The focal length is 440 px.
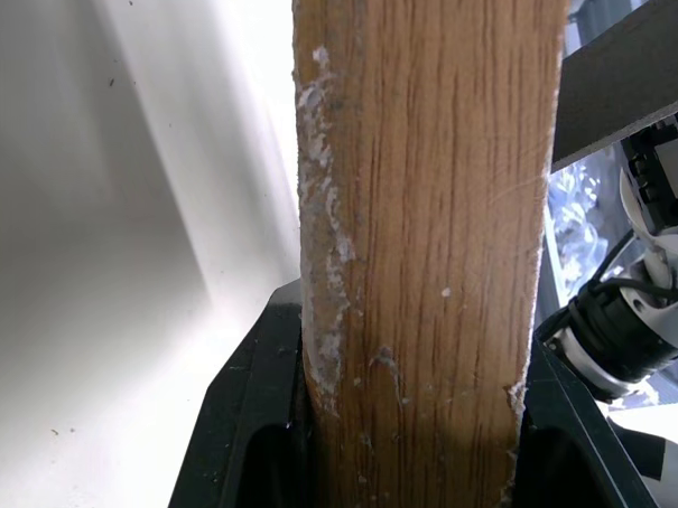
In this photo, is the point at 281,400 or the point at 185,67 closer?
the point at 281,400

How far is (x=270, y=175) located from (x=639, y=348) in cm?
25.1

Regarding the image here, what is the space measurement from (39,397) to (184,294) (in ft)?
0.197

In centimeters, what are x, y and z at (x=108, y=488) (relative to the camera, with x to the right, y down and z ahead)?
(-5.8, 5.9, 10.8)

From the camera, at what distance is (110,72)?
0.448 ft

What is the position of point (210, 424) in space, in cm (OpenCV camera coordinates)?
(-1.8, 2.3, 6.0)

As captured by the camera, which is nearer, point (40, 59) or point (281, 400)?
point (281, 400)

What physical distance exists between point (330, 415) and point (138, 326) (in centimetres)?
8.9

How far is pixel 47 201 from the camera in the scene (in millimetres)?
106

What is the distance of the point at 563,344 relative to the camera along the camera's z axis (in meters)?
0.303

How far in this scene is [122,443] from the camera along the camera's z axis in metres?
0.115

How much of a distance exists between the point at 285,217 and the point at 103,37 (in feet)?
0.455

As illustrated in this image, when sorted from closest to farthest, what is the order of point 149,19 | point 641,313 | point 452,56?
1. point 452,56
2. point 149,19
3. point 641,313

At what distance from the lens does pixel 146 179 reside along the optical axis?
0.475ft

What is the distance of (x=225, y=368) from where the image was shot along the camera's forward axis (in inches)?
2.68

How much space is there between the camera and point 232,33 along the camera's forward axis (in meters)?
0.238

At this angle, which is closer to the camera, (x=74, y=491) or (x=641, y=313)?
(x=74, y=491)

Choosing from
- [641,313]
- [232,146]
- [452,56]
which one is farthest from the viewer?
[641,313]

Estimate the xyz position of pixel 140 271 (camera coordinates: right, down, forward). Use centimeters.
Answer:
(-6.1, 0.5, 13.4)

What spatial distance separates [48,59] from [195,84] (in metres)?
0.081

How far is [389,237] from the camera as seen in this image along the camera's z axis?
57 mm

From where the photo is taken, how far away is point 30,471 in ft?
0.302

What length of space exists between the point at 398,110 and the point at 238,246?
0.152 metres
